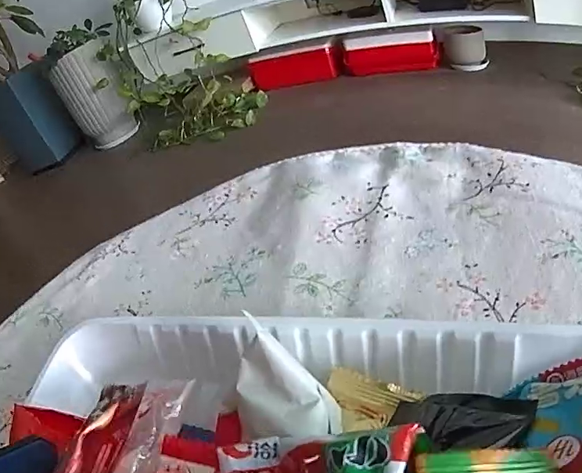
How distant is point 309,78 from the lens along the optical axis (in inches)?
73.54

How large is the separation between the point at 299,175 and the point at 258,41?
1564 millimetres

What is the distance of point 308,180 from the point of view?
335 millimetres

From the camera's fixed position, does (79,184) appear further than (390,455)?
Yes

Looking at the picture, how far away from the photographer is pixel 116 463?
151 mm

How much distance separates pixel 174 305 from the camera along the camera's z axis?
283 mm

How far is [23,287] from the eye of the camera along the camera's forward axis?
1452 millimetres

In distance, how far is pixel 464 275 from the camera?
24.1 cm

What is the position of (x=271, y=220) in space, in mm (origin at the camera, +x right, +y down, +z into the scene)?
(-13, -11, 318)

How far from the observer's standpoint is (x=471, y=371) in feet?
0.587

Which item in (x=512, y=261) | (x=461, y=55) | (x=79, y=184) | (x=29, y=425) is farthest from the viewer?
(x=79, y=184)

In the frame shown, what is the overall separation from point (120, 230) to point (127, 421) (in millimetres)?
1382

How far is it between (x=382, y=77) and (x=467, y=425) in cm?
178.4

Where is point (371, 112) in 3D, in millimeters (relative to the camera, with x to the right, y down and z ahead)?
(261, -419, 1539)

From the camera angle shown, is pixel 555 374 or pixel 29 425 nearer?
pixel 555 374

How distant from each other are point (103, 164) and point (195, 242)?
1813 mm

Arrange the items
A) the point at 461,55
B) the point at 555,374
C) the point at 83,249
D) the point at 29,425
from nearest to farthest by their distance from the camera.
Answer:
the point at 555,374 → the point at 29,425 → the point at 83,249 → the point at 461,55

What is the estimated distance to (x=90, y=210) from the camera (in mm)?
1662

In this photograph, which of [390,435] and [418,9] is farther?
[418,9]

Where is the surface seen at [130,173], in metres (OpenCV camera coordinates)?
(-0.601, -0.264, 1.766)

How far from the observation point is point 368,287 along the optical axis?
249 mm

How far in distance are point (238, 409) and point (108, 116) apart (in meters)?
2.067

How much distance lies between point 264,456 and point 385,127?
55.02 inches
